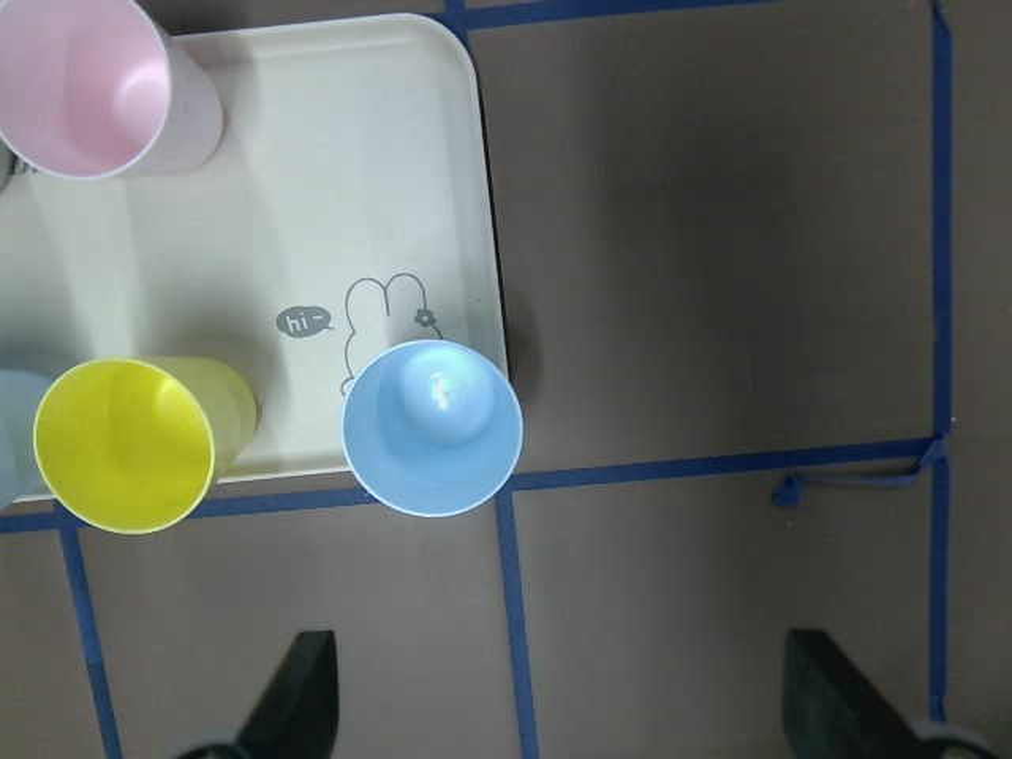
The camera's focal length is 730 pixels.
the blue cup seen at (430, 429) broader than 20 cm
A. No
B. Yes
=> A
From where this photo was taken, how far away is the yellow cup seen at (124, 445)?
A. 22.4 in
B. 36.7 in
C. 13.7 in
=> C
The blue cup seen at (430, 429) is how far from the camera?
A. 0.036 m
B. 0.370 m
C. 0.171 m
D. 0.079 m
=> B
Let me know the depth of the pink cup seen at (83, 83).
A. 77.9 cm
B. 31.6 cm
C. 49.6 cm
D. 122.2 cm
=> B
